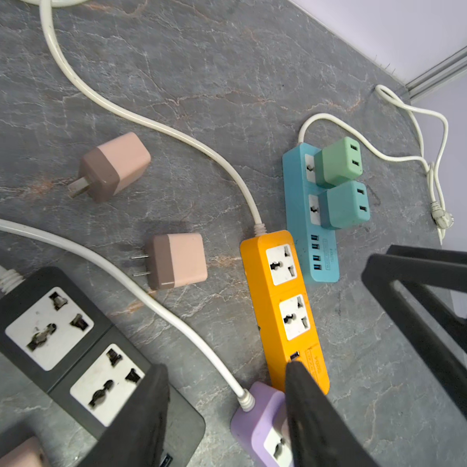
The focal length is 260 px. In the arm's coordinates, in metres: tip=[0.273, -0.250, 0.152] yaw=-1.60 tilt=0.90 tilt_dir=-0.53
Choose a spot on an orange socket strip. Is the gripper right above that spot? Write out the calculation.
Orange socket strip: at (288, 333)
Where the gripper would land: (137, 349)
Error right in the picture: about 0.142 m
Error up in the picture: about 0.005 m
Picture right, in the arm's axes = (cos(yaw), sin(yaw)) = (cos(-1.60), sin(-1.60)) = (-0.029, -1.000)
Picture up, in the arm's axes = (-sin(yaw), cos(yaw)) = (1.000, -0.029)
Move = error right * picture right + error up * picture up = 0.142 * (-0.029, -1.000) + 0.005 * (1.000, -0.029) = (0.001, -0.142) m
New position = tip + move = (0.273, -0.250) + (0.001, -0.142) = (0.274, -0.392) m
Distance to move = sqrt(0.001^2 + (-0.142)^2) = 0.142 m
Lined up (within 0.02 m)? 0.142 >= 0.02, so no
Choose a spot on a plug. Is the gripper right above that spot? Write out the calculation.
Plug: at (114, 164)
Where the gripper would land: (137, 349)
Error right in the picture: about -0.030 m
Error up in the picture: about 0.118 m
Picture right, in the arm's axes = (cos(yaw), sin(yaw)) = (cos(-1.60), sin(-1.60)) = (-0.029, -1.000)
Picture up, in the arm's axes = (-sin(yaw), cos(yaw)) = (1.000, -0.029)
Move = error right * picture right + error up * picture up = -0.030 * (-0.029, -1.000) + 0.118 * (1.000, -0.029) = (0.119, 0.027) m
New position = tip + move = (0.273, -0.250) + (0.119, 0.027) = (0.392, -0.223) m
Distance to move = sqrt(0.119^2 + 0.027^2) = 0.122 m
Lined up (within 0.02 m)? 0.122 >= 0.02, so no
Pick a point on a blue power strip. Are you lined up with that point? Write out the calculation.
Blue power strip: at (315, 240)
Where the gripper would land: (137, 349)
Error right in the picture: about 0.188 m
Error up in the picture: about 0.096 m
Picture right, in the arm's axes = (cos(yaw), sin(yaw)) = (cos(-1.60), sin(-1.60)) = (-0.029, -1.000)
Picture up, in the arm's axes = (-sin(yaw), cos(yaw)) = (1.000, -0.029)
Move = error right * picture right + error up * picture up = 0.188 * (-0.029, -1.000) + 0.096 * (1.000, -0.029) = (0.091, -0.191) m
New position = tip + move = (0.273, -0.250) + (0.091, -0.191) = (0.364, -0.441) m
Distance to move = sqrt(0.091^2 + (-0.191)^2) = 0.212 m
Lined up (within 0.02 m)? 0.212 >= 0.02, so no
